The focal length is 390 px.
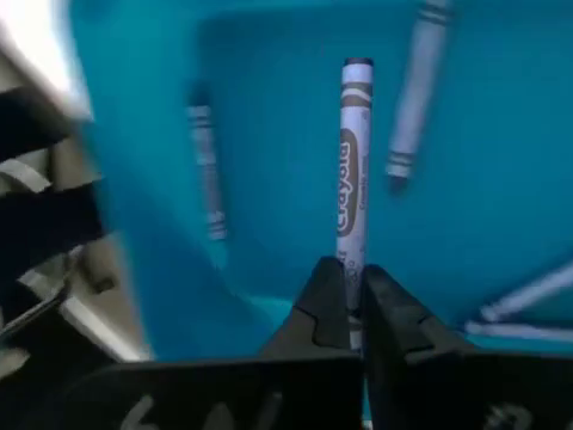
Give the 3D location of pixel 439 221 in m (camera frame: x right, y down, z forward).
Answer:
(0.077, 0.003, 0.190)

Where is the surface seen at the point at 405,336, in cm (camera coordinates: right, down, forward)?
(2.0, 2.1, 6.5)

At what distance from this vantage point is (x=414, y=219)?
0.194 m

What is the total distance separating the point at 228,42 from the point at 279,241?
11.0 cm

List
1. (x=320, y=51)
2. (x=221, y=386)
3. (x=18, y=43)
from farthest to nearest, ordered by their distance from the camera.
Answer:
(x=18, y=43) → (x=320, y=51) → (x=221, y=386)

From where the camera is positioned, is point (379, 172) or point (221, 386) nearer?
point (221, 386)

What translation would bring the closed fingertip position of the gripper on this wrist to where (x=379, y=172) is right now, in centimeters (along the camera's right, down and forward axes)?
(2.8, -4.0, 8.5)

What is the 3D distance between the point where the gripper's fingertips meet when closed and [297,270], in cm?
12.5

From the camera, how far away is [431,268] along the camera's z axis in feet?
0.656

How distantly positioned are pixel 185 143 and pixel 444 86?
0.448 feet

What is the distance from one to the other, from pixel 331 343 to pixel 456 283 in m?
0.158

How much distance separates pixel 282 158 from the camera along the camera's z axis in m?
0.210

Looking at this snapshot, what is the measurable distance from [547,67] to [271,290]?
0.601 feet

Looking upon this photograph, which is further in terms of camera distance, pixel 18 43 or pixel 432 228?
pixel 18 43

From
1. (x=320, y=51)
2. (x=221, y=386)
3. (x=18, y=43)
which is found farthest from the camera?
(x=18, y=43)

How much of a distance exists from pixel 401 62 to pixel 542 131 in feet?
0.224

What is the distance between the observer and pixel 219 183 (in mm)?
227

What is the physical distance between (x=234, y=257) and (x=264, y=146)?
0.074 m

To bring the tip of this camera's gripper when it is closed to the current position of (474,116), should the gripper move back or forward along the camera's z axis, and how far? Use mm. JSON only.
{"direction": "forward", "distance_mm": 60}

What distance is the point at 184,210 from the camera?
231 millimetres

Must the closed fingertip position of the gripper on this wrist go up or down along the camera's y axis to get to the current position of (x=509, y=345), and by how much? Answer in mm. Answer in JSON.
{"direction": "down", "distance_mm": 49}

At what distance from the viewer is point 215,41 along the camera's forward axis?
0.661 ft

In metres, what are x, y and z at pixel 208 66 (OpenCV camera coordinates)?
(-0.041, -0.078, 0.207)

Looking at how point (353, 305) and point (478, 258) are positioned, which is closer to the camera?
point (353, 305)

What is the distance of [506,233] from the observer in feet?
0.590

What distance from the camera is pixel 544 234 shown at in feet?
0.569

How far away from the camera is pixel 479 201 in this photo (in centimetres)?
18.0
